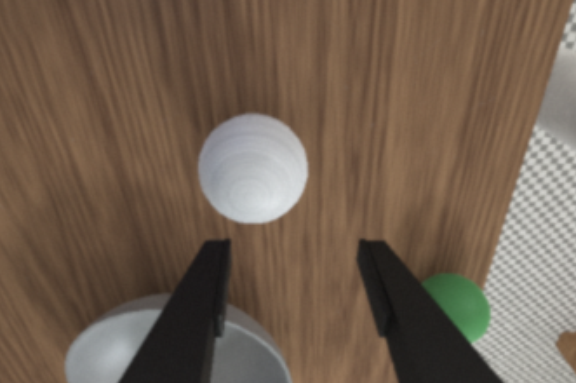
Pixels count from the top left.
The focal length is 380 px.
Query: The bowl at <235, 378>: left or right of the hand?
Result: left
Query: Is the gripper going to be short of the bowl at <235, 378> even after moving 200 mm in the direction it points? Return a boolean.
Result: False
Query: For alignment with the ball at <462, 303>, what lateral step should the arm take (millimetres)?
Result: right: 137
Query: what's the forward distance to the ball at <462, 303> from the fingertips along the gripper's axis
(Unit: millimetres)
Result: 98
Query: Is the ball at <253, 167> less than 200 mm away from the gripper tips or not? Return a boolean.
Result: True
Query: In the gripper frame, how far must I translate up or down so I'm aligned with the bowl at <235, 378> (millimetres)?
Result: down: 286
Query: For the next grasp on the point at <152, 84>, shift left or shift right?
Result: left
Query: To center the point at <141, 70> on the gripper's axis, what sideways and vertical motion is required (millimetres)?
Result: left: 90; up: 22
